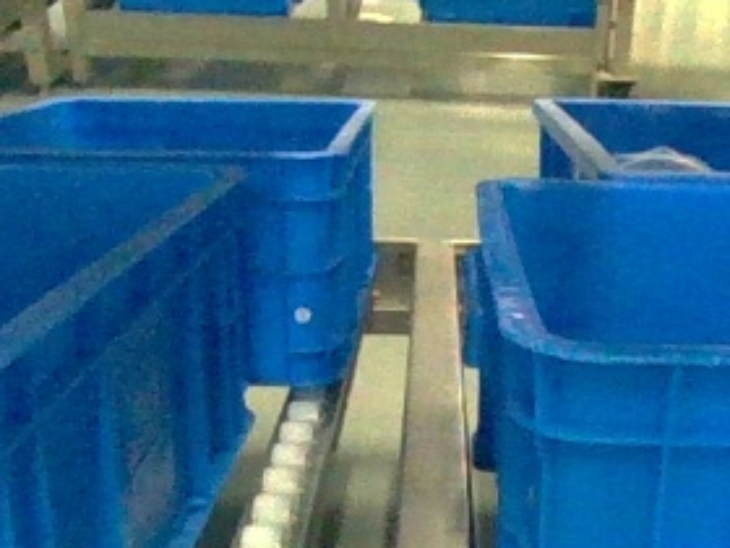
<question>Depth estimate for the spot at column 74, row 340, please. Report lengths in inches. Just the number.</question>
<answer>14.3</answer>
<question>camera to the spot at column 421, row 481 distance pls
Report lengths in inches. Just the number.</question>
<answer>22.3</answer>
<question>closest to cam between the spot at column 428, row 379 and the spot at column 441, row 544?</question>
<answer>spot at column 441, row 544</answer>
<question>Has the spot at column 530, row 452 got more than 30 in of space between it and the camera?</question>
<answer>Nope</answer>
<question>Tell me the distance from the viewpoint to the spot at column 165, row 460. Report lengths in inches. Just the number.</question>
<answer>19.8</answer>
<question>camera to the spot at column 108, row 275 distance pls
Report lengths in inches. Just the number.</question>
<answer>15.4</answer>
<question>For the log: distance between the spot at column 108, row 275 and the spot at column 530, row 452? Report lengths in inches. Just the number.</question>
<answer>6.6</answer>
<question>Estimate how far the spot at column 165, row 460 lies from the spot at column 441, row 544 in the physical scene. Report lengths in inches. Just the number.</question>
<answer>5.4</answer>
